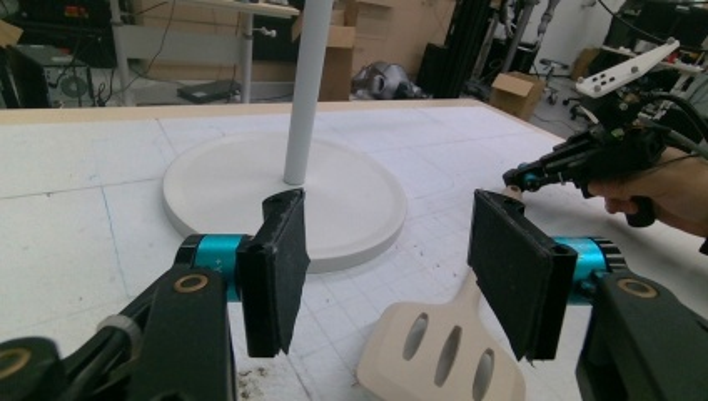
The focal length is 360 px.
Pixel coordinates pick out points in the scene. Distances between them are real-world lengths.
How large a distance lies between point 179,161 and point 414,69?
3.384 meters

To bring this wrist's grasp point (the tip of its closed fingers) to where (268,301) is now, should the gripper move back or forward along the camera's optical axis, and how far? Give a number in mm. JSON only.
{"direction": "back", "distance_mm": 39}

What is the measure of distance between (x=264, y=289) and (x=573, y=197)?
46.2 cm

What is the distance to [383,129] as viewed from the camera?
1.676 feet

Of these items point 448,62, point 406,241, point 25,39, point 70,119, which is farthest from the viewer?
point 25,39

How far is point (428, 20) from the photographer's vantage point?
320.3cm

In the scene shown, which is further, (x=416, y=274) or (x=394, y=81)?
(x=394, y=81)

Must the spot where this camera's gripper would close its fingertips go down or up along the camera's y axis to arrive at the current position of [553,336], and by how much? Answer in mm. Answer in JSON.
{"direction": "down", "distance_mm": 20}

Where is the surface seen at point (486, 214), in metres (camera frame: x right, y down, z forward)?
(0.036, 0.004, 0.098)

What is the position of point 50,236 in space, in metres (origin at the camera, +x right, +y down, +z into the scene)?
(-0.197, 0.023, 0.234)

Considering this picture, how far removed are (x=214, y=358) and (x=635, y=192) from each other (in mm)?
417

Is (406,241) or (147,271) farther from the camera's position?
(406,241)

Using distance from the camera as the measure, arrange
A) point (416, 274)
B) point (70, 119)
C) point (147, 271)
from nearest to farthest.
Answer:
point (147, 271) < point (416, 274) < point (70, 119)

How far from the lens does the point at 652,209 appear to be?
1.182 feet

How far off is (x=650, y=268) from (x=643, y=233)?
0.077 metres

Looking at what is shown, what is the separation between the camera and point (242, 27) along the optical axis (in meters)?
1.918

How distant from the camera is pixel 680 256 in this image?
36.8 centimetres

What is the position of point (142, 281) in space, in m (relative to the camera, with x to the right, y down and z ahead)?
(-0.128, 0.049, 0.217)

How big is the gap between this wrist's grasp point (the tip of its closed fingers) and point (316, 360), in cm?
11.8

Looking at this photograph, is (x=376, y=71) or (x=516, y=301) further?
(x=376, y=71)

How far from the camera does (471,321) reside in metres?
0.229

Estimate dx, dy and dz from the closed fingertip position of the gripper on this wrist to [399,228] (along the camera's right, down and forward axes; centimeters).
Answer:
(2.8, 1.5, 18.5)

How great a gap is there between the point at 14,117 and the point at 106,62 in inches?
99.03

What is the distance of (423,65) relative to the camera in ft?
10.762

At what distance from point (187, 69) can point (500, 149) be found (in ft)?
7.841

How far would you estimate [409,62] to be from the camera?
3327mm

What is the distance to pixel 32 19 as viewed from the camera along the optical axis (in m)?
2.130
